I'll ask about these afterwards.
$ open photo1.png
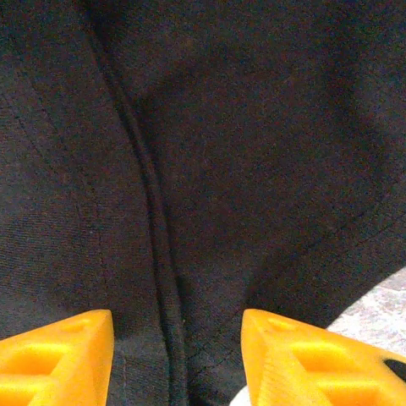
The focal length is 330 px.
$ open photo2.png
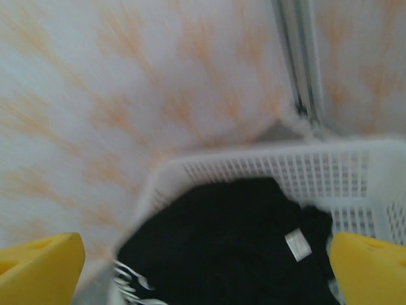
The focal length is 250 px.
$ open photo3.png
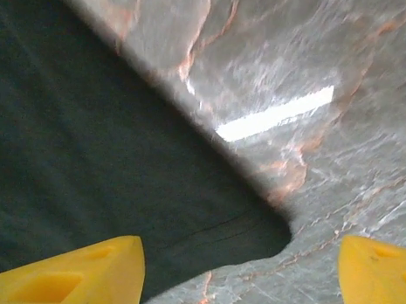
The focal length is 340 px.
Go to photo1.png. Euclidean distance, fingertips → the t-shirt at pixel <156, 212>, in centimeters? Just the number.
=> 3.3
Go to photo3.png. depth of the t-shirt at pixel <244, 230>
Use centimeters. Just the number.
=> 15.5
